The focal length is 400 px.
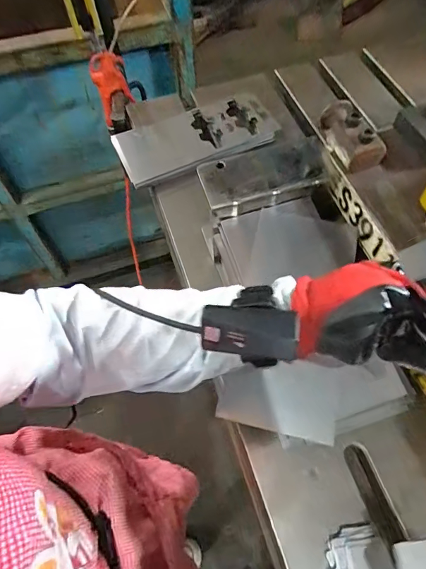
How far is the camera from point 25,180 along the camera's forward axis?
46.60 inches

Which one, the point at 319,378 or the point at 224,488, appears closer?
the point at 319,378

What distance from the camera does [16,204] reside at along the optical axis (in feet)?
4.000

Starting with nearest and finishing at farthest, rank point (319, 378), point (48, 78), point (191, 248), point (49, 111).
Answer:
1. point (319, 378)
2. point (191, 248)
3. point (48, 78)
4. point (49, 111)

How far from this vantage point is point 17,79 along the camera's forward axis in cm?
90.4

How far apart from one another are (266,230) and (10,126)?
2.873ft

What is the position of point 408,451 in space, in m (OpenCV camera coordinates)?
(0.214, 0.183, 0.433)

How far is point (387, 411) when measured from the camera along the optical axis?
1.424 feet

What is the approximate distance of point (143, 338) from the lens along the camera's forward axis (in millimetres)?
315

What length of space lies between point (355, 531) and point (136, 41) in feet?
3.319

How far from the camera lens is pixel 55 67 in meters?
0.872

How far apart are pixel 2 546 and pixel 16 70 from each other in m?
0.971

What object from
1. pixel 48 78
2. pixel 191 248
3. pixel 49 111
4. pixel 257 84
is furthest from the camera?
pixel 49 111

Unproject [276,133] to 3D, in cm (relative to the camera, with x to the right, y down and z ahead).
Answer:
(10.9, -25.8, 67.7)

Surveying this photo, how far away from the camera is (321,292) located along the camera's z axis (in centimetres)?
30.5

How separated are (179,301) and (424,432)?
1.101ft

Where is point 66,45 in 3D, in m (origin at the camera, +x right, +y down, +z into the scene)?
(-0.305, -0.498, 0.823)

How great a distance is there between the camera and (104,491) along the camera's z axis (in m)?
0.404

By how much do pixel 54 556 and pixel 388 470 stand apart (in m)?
0.352

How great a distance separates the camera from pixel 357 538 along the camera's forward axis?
0.393 metres

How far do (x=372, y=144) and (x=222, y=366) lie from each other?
31.8 cm

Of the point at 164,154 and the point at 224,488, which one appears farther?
the point at 224,488

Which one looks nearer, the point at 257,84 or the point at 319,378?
the point at 319,378
